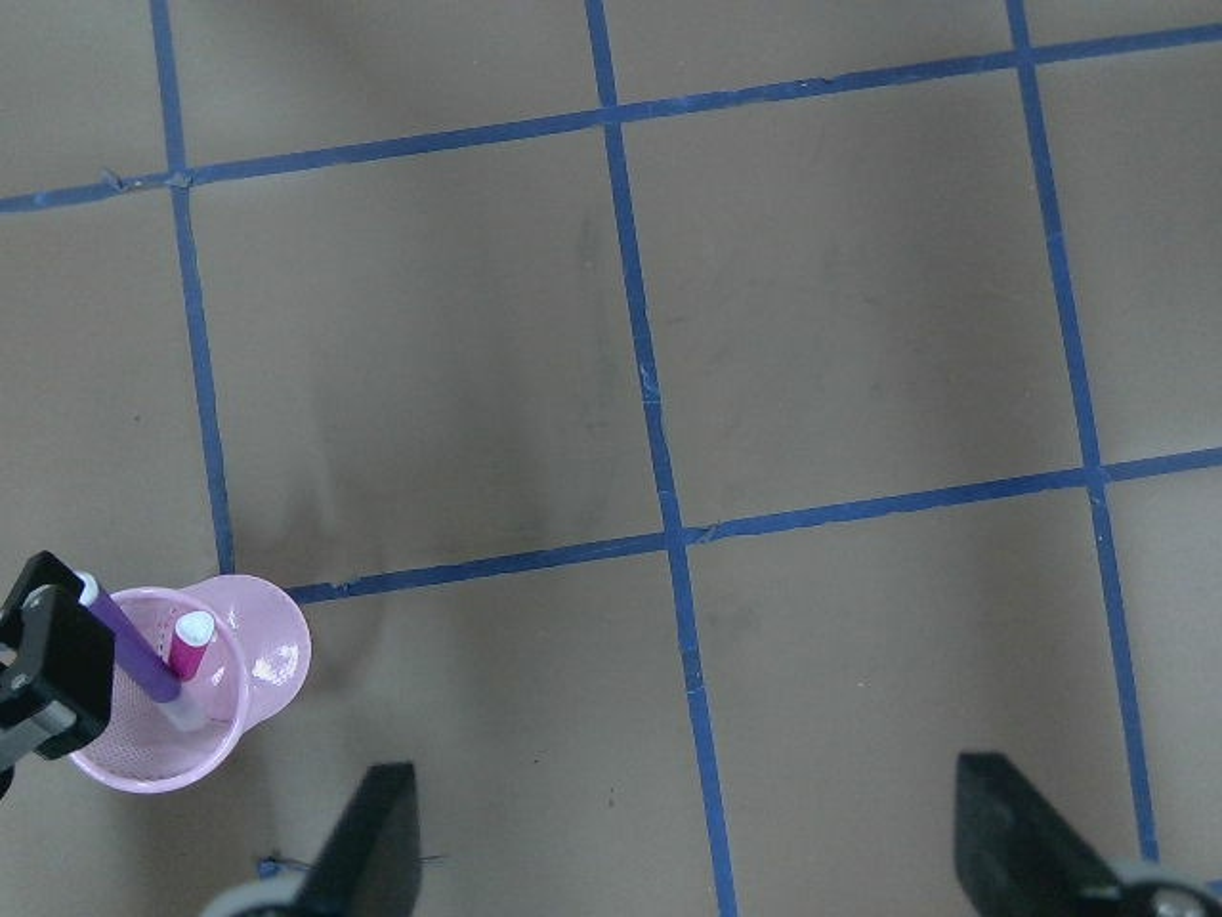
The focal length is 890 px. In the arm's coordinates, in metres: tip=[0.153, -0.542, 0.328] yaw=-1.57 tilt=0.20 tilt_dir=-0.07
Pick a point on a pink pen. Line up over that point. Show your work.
Pink pen: pixel (188, 648)
Where the gripper would land: (632, 614)
Gap right in the picture ≈ -0.203 m
Gap up in the picture ≈ -0.003 m
Picture right, in the arm's axes = (cos(yaw), sin(yaw)) = (cos(-1.57), sin(-1.57)) = (0.001, -1.000)
Picture up, in the arm's axes = (-sin(yaw), cos(yaw)) = (1.000, 0.001)
Move = gap right × picture right + gap up × picture up = -0.203 × (0.001, -1.000) + (-0.003) × (1.000, 0.001) = (-0.003, 0.203) m
New position = tip + move = (0.153, -0.542) + (-0.003, 0.203) = (0.150, -0.339) m
Length of the move = √((-0.003)² + 0.203²) = 0.203 m
Lined up already (within 0.02 m)? 0.203 ≥ 0.02, so no
